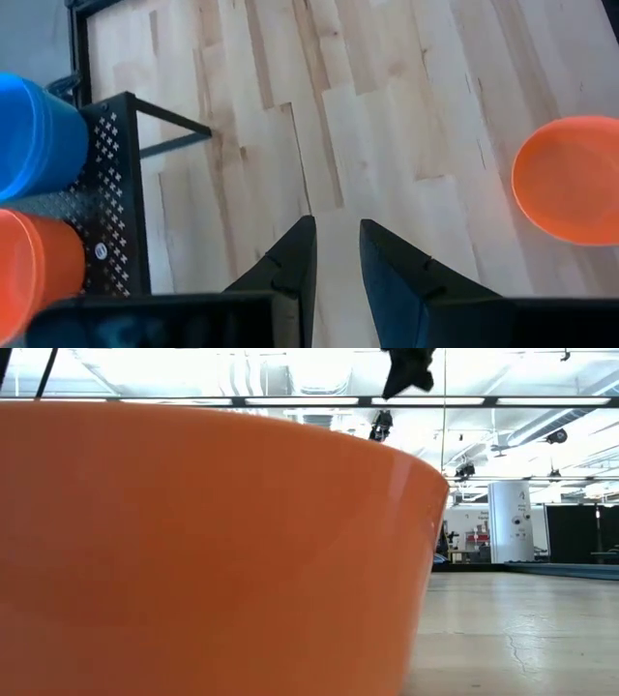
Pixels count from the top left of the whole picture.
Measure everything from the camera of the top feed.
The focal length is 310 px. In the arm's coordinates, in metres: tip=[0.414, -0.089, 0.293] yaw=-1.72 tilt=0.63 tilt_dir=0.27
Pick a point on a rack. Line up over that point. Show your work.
Rack: at (114, 208)
Going straight down, the gripper lands at: (390, 242)
Error right in the image ≈ -0.251 m
Error up in the image ≈ 0.031 m
Image right, in the arm's axes = (cos(yaw), sin(yaw)) = (cos(-1.72), sin(-1.72)) = (-0.149, -0.989)
Image up, in the arm's axes = (-sin(yaw), cos(yaw)) = (0.989, -0.149)
Move = error right × image right + error up × image up = -0.251 × (-0.149, -0.989) + 0.031 × (0.989, -0.149) = (0.068, 0.244) m
Target = tip + move = (0.414, -0.089) + (0.068, 0.244) = (0.482, 0.155) m
Length of the move = √(0.068² + 0.244²) = 0.253 m
Already lined up (within 0.02 m)? 0.253 ≥ 0.02, so no
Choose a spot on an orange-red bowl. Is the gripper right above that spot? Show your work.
Orange-red bowl: at (568, 181)
Going straight down, the gripper lands at: (390, 242)
Error right in the image ≈ 0.184 m
Error up in the image ≈ 0.060 m
Image right, in the arm's axes = (cos(yaw), sin(yaw)) = (cos(-1.72), sin(-1.72)) = (-0.149, -0.989)
Image up, in the arm's axes = (-sin(yaw), cos(yaw)) = (0.989, -0.149)
Move = error right × image right + error up × image up = 0.184 × (-0.149, -0.989) + 0.060 × (0.989, -0.149) = (0.032, -0.191) m
Target = tip + move = (0.414, -0.089) + (0.032, -0.191) = (0.446, -0.280) m
Length of the move = √(0.032² + (-0.191)²) = 0.194 m
Lined up (within 0.02 m)? 0.194 ≥ 0.02, so no
